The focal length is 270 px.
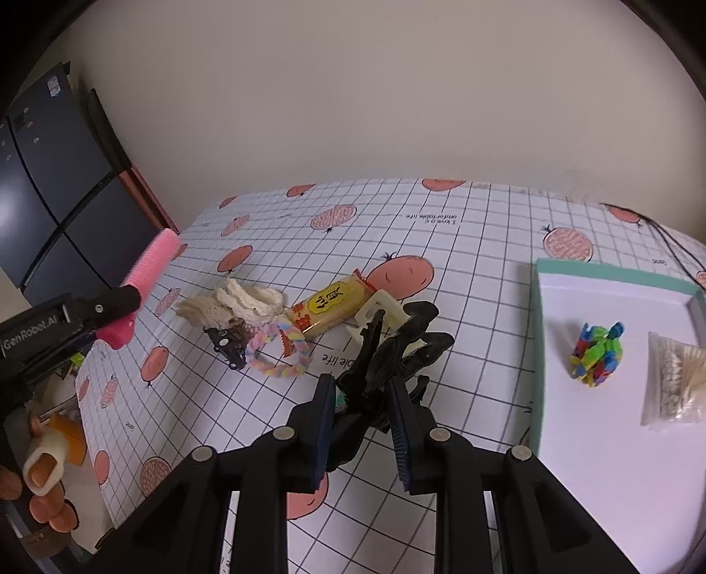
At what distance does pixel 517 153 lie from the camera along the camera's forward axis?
1.007 feet

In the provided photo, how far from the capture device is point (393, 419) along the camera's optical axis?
0.314 ft

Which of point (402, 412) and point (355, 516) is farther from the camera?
point (355, 516)

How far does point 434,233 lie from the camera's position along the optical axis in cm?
30.0

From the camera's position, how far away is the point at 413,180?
0.395 metres

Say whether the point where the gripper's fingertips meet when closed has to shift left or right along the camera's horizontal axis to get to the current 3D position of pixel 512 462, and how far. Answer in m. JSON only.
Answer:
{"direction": "right", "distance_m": 0.044}

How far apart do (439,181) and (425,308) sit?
319 millimetres

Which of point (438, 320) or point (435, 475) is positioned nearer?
point (435, 475)

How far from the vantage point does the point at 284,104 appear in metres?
0.426

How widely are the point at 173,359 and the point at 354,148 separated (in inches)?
18.28

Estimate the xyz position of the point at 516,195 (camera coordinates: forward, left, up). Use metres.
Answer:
(0.303, -0.217, 0.159)

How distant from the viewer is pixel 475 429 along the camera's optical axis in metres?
0.161

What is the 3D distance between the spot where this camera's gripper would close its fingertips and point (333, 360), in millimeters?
106

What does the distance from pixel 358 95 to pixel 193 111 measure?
0.575 metres

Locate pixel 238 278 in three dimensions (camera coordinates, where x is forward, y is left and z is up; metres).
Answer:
(0.372, 0.176, 0.049)

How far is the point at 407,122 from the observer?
0.358 metres

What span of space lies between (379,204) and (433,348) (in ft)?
0.961

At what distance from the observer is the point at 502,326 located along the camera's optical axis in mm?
202

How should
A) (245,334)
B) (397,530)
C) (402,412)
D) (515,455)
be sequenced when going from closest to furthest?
(515,455) → (402,412) → (397,530) → (245,334)

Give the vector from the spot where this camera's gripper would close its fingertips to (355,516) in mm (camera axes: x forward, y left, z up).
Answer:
(17, 3, -103)

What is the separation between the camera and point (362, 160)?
45.2 cm

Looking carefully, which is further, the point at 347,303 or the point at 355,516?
the point at 347,303

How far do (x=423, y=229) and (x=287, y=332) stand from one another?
0.655ft

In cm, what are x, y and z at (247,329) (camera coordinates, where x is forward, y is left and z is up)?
(25.7, 11.1, -1.8)

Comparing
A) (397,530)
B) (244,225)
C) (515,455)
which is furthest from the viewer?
(244,225)

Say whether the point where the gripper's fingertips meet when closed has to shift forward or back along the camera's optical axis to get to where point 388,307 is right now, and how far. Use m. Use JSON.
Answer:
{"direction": "forward", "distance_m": 0.083}

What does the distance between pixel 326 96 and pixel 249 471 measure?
54.2cm
